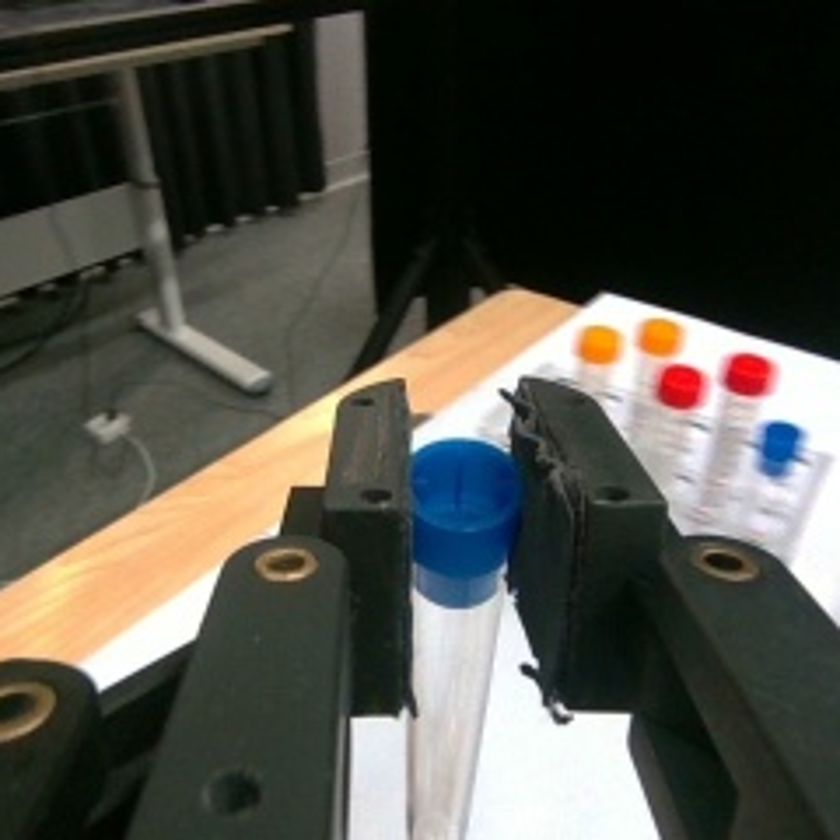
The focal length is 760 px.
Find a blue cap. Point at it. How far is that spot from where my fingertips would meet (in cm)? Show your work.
Where the fingertips would meet: pixel (453, 471), depth: about 11.4 cm
Blue cap: pixel (463, 474), depth: about 9.3 cm
Ahead = object depth - fingertip depth = 9.3 - 11.4 = -2.1 cm
Right of the fingertips: about 0.0 cm
Down from the fingertips: about -0.1 cm
Distance = sqrt(ahead^2 + right^2 + down^2) = sqrt((-2.1)^2 + 0.0^2 + (-0.1)^2) = 2.1 cm
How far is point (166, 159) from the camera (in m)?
2.246
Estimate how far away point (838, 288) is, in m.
0.999
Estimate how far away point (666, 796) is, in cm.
6.9
